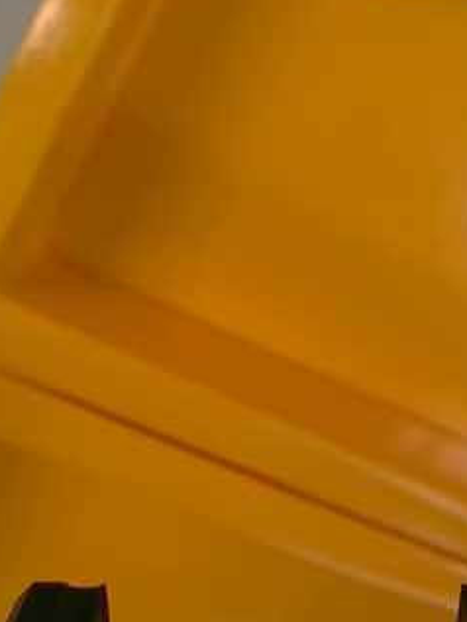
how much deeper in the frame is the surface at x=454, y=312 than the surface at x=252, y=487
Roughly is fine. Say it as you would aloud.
Six centimetres
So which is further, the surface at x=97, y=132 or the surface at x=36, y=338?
The surface at x=97, y=132
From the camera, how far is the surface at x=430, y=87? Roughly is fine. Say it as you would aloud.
Twenty-five centimetres
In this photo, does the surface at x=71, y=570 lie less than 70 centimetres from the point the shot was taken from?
Yes
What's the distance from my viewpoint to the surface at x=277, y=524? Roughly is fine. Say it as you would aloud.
Twenty-one centimetres
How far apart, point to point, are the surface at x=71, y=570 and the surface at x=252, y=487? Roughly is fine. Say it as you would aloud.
Ten centimetres
